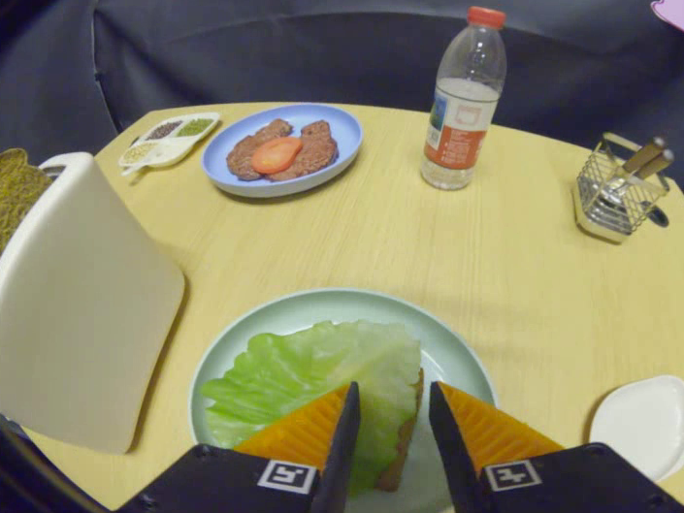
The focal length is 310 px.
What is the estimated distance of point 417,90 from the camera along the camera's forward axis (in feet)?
1.68

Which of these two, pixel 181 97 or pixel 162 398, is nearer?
pixel 162 398

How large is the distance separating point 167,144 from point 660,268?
2.334 ft

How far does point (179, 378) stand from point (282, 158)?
0.28 meters

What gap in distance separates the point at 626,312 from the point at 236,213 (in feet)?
1.39

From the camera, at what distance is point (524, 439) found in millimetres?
75

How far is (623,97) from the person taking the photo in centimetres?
34.4

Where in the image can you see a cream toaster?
[80, 305]

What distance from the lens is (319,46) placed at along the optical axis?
47.1 cm

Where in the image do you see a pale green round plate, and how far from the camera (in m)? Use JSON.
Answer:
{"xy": [448, 353], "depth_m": 0.191}

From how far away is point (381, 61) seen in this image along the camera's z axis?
47.7cm

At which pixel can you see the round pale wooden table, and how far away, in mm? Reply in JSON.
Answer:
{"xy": [505, 267], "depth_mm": 258}

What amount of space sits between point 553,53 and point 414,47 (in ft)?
0.87

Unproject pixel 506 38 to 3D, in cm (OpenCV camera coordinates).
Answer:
(26.6, -45.3, 35.9)

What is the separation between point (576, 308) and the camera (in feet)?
0.72

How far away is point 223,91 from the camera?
57.6cm

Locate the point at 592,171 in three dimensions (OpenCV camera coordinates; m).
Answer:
(0.285, -0.117, 0.263)

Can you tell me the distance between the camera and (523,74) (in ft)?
1.34

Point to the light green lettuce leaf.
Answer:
[312,371]

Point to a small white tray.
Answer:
(647,426)

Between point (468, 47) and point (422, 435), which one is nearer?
point (422, 435)
